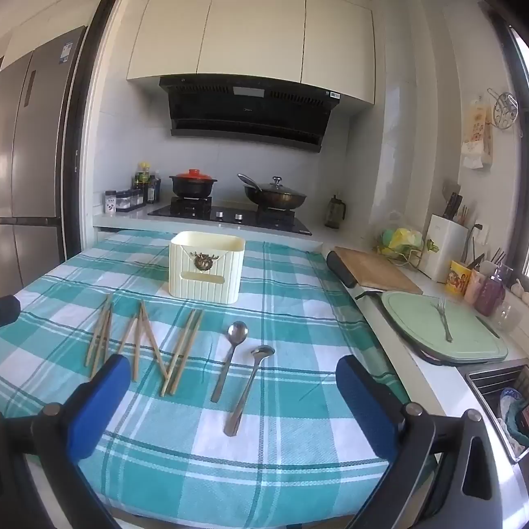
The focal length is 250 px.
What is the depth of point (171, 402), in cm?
30.1
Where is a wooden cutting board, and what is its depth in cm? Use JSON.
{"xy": [372, 270], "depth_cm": 65.9}
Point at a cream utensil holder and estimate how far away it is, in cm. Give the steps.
Pixel: (205, 263)
Opposite edges: (168, 262), (241, 271)
Size in pixels = √((241 - 168)² + (271 - 262)²) = 74 px
Real size ≈ 15.8 cm
Depth = focal length × real size / size in pixels = 250 × 15.8 / 74 = 53.4 cm
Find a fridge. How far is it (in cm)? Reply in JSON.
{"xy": [36, 197], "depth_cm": 92.4}
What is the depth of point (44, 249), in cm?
103.2
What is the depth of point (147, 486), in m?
0.184
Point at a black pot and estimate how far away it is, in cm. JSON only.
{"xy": [275, 195], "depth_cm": 108.1}
